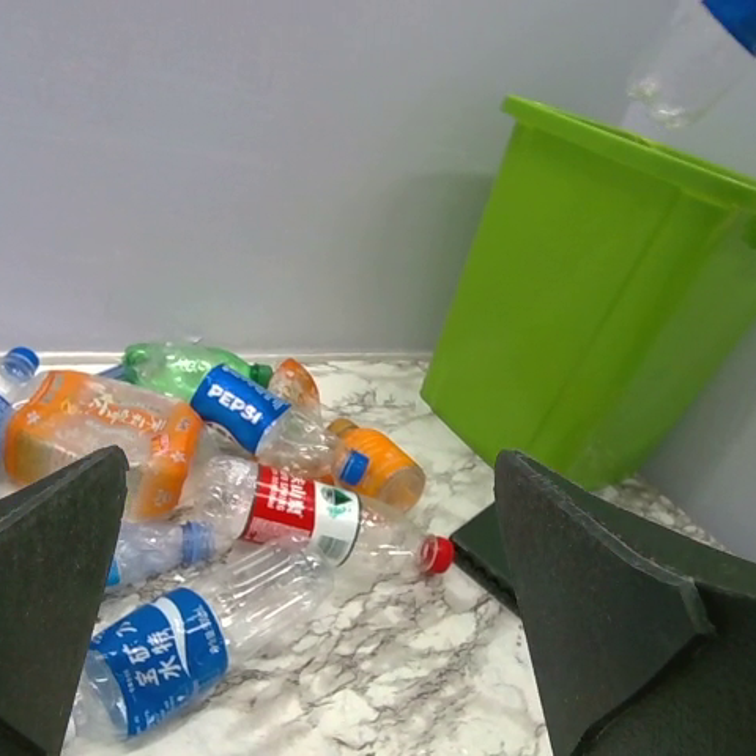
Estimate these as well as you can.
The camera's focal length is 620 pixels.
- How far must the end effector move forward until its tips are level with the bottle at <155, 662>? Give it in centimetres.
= 2.6
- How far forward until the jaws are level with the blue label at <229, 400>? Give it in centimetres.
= 26.8
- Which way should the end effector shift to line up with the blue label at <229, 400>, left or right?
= left
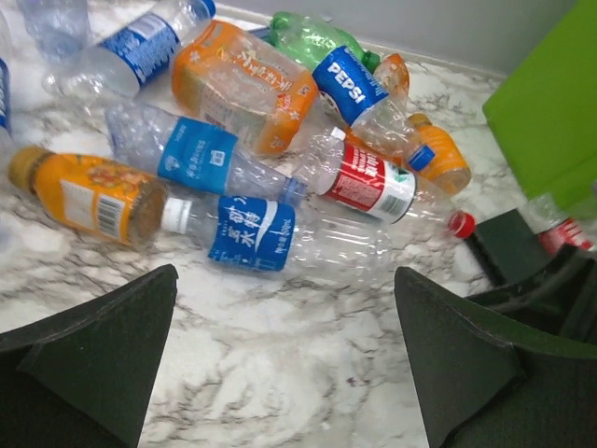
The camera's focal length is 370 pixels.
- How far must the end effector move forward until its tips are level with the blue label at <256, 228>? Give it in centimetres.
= 12.0
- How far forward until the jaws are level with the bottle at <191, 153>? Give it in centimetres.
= 19.1
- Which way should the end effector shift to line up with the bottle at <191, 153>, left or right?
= left
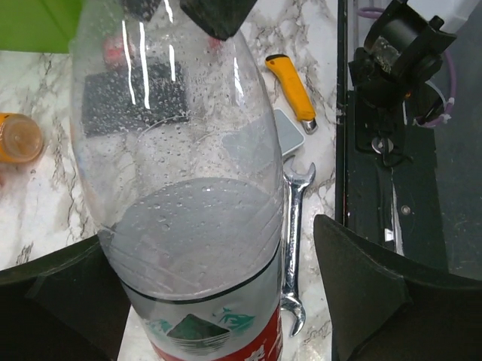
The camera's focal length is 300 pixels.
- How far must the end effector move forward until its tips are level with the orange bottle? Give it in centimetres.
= 21.2
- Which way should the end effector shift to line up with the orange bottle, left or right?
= left
